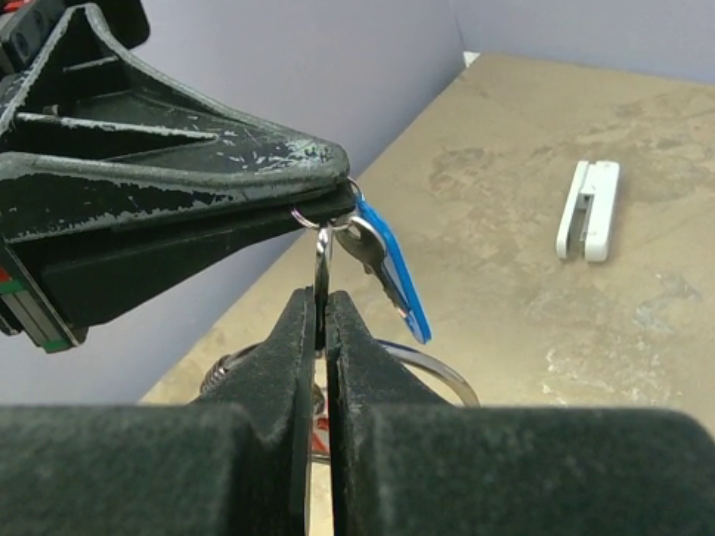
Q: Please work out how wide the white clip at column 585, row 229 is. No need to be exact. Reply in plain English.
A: The physical width of the white clip at column 585, row 229 comes out to 4 cm.
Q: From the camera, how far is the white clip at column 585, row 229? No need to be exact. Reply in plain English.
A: In this image, the depth of the white clip at column 585, row 229 is roughly 49 cm.
